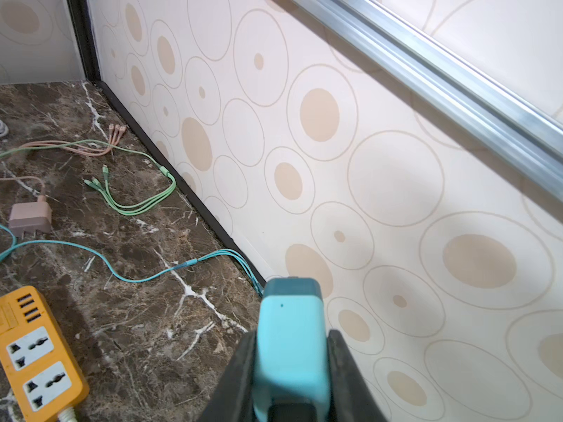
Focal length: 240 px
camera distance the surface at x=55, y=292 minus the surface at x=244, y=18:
64 mm
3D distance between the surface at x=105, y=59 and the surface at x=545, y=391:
987 mm
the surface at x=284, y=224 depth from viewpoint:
414 mm
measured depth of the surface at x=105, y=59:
629 mm
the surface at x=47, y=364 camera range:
300 mm
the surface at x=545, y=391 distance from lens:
227 mm
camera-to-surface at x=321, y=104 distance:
277 mm
